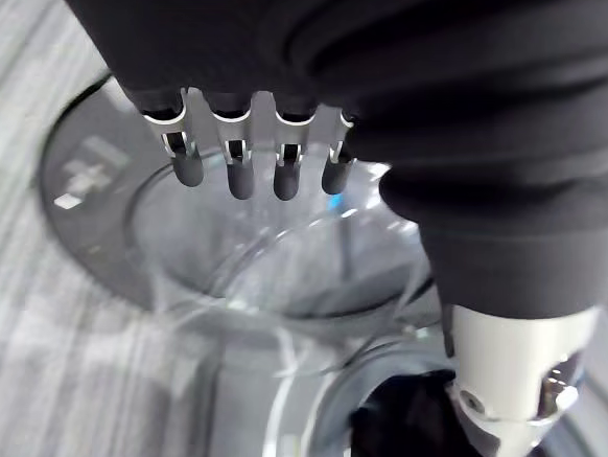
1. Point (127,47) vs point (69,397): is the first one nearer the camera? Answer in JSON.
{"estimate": true}
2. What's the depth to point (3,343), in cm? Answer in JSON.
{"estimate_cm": 45.2}
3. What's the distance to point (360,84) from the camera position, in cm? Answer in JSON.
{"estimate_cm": 6.3}
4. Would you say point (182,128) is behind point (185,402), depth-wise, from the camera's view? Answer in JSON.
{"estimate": false}
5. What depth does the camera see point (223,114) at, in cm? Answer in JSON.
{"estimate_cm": 12.5}
